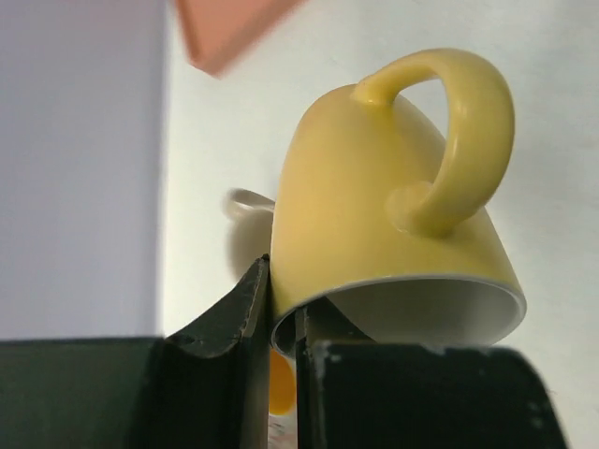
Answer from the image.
- real distance the surface at (x=202, y=265) to the surface at (x=356, y=306): 47.9 centimetres
- distance camera to the surface at (x=356, y=306): 15.4 centimetres
- the surface at (x=399, y=242) distance from viewpoint: 9.4 centimetres
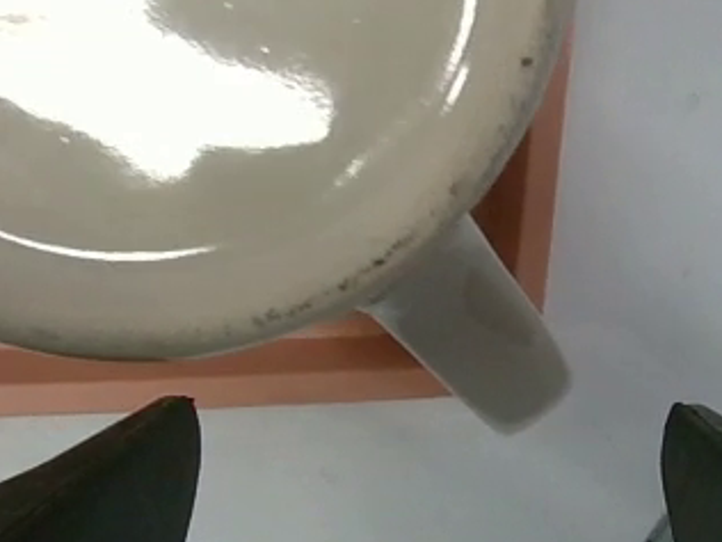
- real distance the surface at (x=215, y=506) to the surface at (x=554, y=531): 9.4 centimetres
- distance camera to the surface at (x=446, y=287): 11.9 centimetres
- the surface at (x=517, y=163) distance from viewpoint: 19.8 centimetres
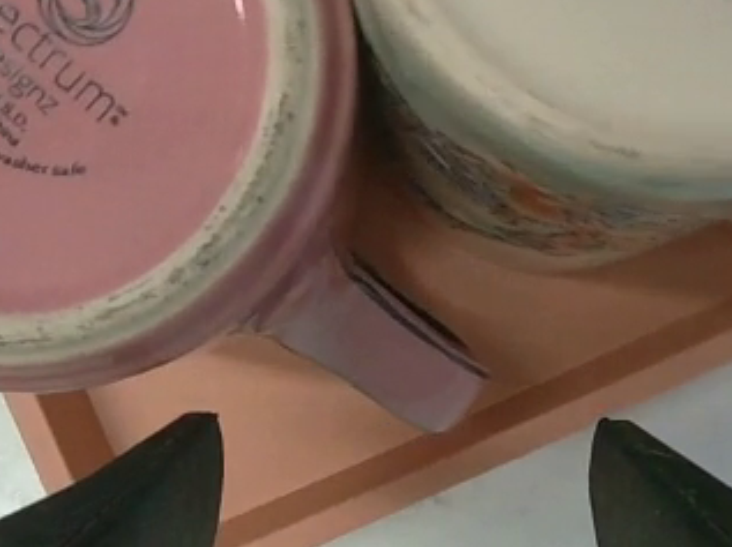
- real distance the surface at (x=541, y=271) to the surface at (x=287, y=474): 8.3 centimetres
- distance camera to the surface at (x=541, y=271): 22.1 centimetres
- the surface at (x=188, y=84) distance from viewpoint: 11.5 centimetres
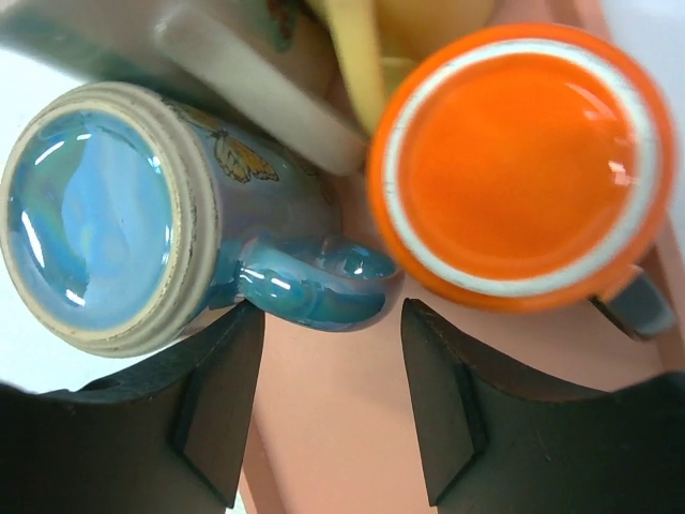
- real distance the surface at (x=268, y=187) to the surface at (x=579, y=349): 15.9 centimetres
- distance camera to the surface at (x=268, y=187): 14.5 centimetres
- the surface at (x=162, y=496) distance from viewpoint: 6.9 centimetres
